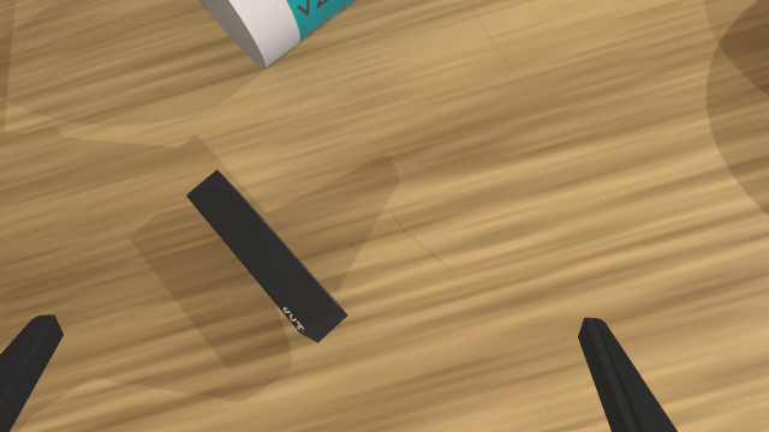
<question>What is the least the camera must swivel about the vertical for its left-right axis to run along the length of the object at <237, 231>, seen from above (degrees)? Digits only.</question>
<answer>48</answer>
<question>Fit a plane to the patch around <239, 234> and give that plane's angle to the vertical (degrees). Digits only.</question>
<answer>90</answer>
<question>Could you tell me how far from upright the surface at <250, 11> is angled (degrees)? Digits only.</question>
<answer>20</answer>
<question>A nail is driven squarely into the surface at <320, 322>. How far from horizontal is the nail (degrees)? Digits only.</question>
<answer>1</answer>
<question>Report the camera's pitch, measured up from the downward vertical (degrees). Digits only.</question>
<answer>22</answer>
